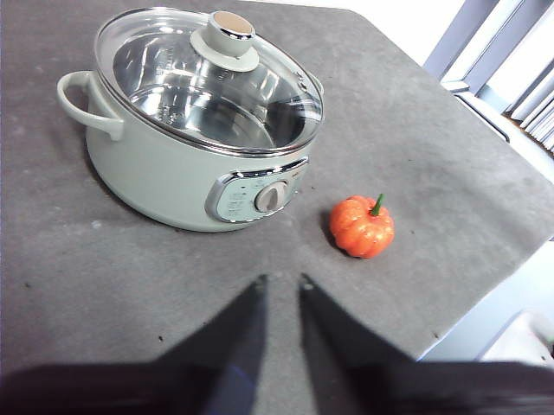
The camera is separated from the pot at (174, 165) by 35.3 centimeters.
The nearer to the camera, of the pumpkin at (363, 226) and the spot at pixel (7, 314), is the spot at pixel (7, 314).
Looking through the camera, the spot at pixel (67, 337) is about 32.9 centimeters away.
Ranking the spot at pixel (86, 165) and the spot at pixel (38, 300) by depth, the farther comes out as the spot at pixel (86, 165).
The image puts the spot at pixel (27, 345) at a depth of 31.4 centimeters.
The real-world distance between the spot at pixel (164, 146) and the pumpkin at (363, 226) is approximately 25.7 centimeters.
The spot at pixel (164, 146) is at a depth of 34.1 centimeters.
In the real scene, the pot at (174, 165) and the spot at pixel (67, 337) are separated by 16.9 centimeters, point to point.
